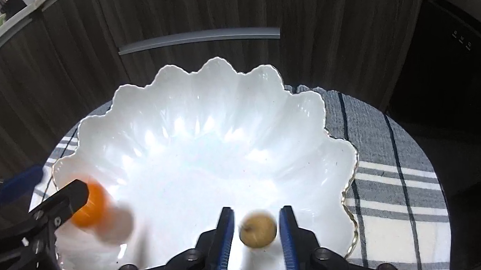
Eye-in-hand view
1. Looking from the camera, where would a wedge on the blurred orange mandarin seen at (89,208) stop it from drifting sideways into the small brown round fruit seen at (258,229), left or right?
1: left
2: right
2
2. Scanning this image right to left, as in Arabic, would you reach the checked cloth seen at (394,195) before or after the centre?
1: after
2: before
2
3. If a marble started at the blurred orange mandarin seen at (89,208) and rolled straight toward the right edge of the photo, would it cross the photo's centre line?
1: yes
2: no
1
